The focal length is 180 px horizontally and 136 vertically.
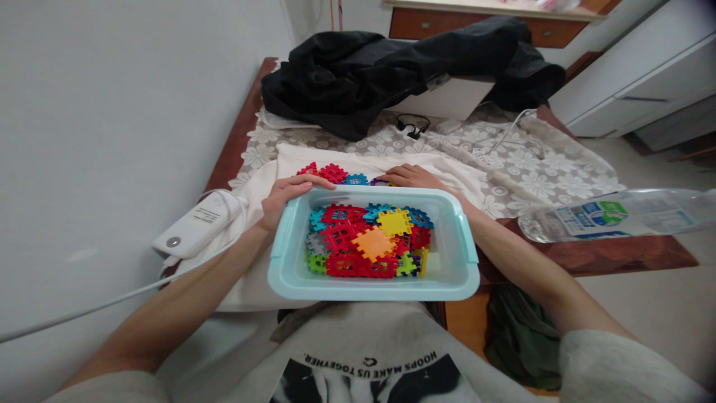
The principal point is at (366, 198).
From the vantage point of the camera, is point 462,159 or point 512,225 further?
point 462,159

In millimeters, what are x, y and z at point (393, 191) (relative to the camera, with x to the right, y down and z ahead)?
(39, -14, 257)

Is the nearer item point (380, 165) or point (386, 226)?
point (386, 226)

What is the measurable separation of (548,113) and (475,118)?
32.7 cm

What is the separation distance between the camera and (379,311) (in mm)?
401

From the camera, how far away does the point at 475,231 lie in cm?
32.5

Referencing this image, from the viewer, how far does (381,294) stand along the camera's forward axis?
194 mm

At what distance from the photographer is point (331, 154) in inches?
16.02

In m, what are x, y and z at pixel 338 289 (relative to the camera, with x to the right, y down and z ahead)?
(-0.032, 0.133, 0.195)

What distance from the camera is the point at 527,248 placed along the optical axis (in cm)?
28.8

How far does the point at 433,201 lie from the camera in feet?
0.96

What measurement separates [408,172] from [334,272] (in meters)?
0.27

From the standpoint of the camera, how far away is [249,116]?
48.1 centimetres

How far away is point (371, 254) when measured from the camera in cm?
23.8

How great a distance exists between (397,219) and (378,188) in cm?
7.1

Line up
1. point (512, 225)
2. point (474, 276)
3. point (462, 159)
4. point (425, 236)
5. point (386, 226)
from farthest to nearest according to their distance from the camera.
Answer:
point (462, 159), point (512, 225), point (425, 236), point (386, 226), point (474, 276)

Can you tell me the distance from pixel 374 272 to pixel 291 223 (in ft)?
0.51

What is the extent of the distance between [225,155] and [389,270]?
0.49 m

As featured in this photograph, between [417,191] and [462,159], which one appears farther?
[462,159]

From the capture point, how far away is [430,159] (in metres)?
0.43

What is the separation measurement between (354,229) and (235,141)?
0.43 metres

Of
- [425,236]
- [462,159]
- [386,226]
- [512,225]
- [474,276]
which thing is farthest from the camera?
[462,159]

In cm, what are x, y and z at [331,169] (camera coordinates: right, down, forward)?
(-7.8, -8.3, 38.8)
